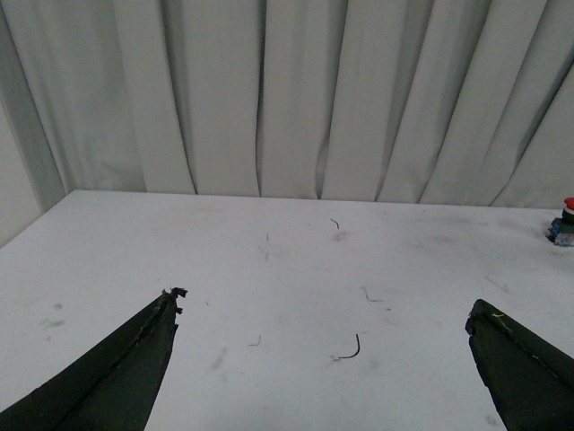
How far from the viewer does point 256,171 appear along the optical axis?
2.144 feet

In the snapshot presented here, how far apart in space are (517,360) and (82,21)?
0.634 m

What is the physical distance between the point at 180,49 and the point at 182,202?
0.260m

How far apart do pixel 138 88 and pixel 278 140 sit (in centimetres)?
23.5

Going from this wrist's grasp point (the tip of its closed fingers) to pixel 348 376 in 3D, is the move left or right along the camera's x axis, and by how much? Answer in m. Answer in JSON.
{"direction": "right", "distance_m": 0.053}

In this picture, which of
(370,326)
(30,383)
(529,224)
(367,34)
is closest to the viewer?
(30,383)

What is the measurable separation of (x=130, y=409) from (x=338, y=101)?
54.6 centimetres

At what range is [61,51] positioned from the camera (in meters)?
0.529

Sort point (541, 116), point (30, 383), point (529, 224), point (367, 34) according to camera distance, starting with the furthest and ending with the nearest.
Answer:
point (529, 224) > point (541, 116) > point (367, 34) > point (30, 383)

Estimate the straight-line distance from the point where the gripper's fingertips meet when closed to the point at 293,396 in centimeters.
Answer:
28.0

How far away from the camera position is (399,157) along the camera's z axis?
2.041 feet

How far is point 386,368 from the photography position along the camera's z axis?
0.373 meters

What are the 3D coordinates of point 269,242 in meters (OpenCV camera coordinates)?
(-0.028, 0.036, 0.564)

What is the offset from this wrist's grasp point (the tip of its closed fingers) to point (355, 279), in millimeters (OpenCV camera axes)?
(85, 61, 394)

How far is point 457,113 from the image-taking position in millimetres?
565

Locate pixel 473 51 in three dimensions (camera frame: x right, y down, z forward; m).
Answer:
(0.274, -0.247, 0.520)

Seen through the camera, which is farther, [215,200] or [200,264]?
[215,200]

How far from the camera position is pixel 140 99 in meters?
0.565

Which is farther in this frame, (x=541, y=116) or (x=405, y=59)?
(x=541, y=116)

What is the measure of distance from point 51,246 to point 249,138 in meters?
0.350

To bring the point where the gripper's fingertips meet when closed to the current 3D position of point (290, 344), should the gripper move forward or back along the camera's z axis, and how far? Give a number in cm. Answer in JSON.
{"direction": "forward", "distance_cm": 29.2}

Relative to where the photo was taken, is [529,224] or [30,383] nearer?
[30,383]

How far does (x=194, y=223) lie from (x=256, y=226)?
0.105 m

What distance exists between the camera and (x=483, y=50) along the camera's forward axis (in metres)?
0.506

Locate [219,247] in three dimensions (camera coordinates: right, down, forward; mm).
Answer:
(-104, 41, 547)

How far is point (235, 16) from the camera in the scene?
496 mm

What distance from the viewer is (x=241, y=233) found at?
58.3 cm
